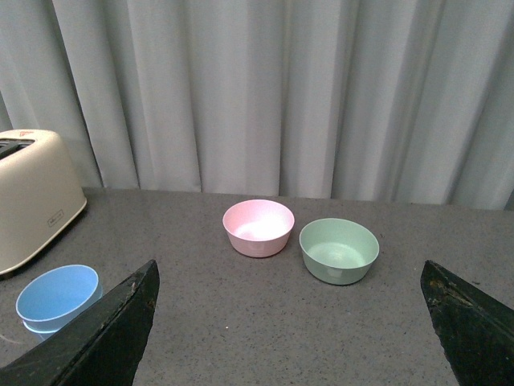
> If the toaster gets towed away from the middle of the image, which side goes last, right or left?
Right.
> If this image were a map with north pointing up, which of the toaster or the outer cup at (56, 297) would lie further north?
The toaster.
